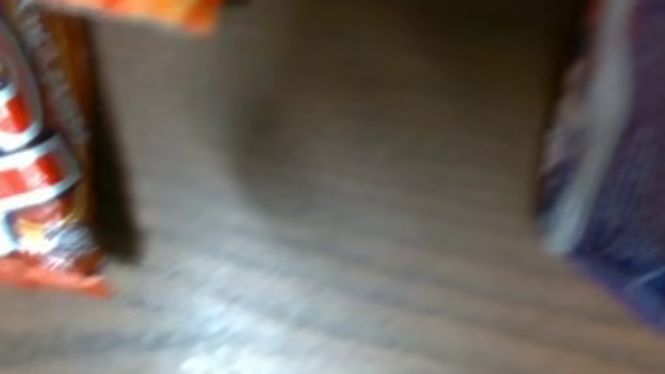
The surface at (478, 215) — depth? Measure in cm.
16.1 cm
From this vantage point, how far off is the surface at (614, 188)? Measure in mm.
125 mm
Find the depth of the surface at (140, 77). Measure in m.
0.161 m
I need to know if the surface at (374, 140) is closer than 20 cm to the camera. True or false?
True
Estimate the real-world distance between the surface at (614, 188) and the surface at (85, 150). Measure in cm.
12.0 cm
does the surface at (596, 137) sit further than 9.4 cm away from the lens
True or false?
True
